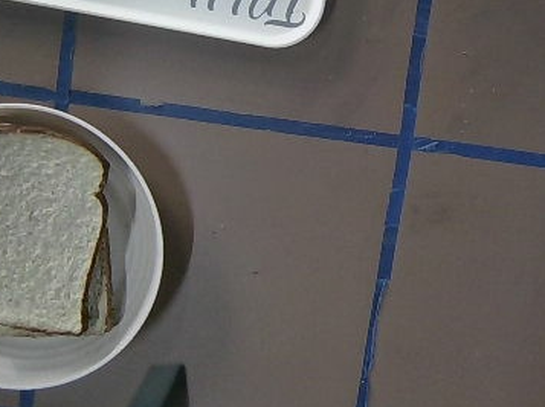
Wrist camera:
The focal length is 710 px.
fingers to the bread located at (19, 226) forward along the gripper's pointing direction ... 305 mm
the plate located at (9, 363) sideways correction ... Left by 251 mm
the plate located at (9, 363) forward separation from the fingertips along the gripper's axis ... 325 mm
